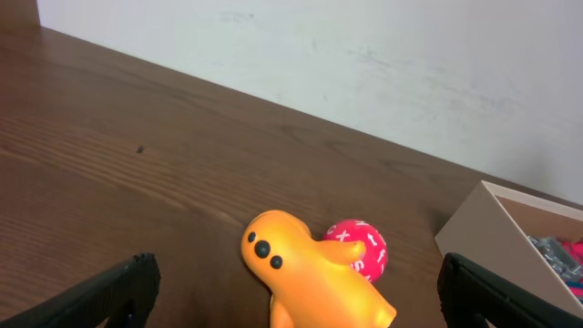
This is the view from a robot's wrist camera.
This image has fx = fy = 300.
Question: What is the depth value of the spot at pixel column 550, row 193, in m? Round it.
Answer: 0.65

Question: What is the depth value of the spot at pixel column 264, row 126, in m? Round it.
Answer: 0.51

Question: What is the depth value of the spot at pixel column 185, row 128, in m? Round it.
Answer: 0.43

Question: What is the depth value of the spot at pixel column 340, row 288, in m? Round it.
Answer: 0.22

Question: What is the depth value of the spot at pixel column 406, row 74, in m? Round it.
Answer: 0.54

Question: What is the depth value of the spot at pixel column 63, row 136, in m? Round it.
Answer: 0.34

